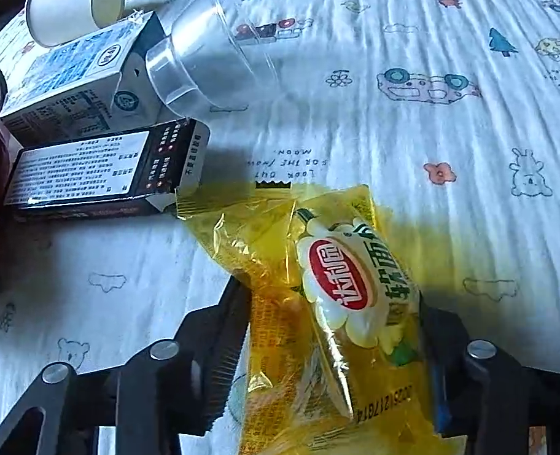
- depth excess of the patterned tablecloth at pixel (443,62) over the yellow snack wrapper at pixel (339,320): 0.096 m
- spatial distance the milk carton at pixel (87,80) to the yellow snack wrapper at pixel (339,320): 0.171 m
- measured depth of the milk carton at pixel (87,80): 0.168 m
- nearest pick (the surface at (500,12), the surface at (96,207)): The surface at (96,207)
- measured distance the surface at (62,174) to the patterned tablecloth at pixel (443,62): 0.211 m
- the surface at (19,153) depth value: 0.188 m
